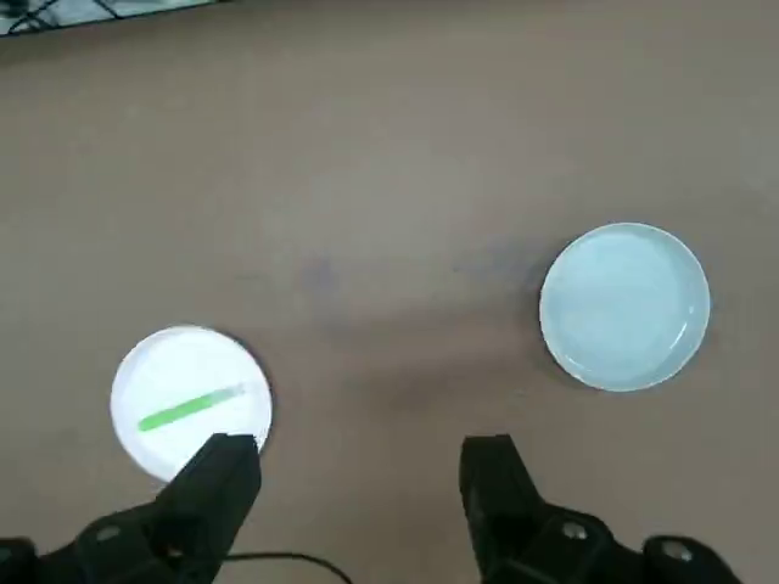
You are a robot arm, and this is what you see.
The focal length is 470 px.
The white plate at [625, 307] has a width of 18.4 centimetres.
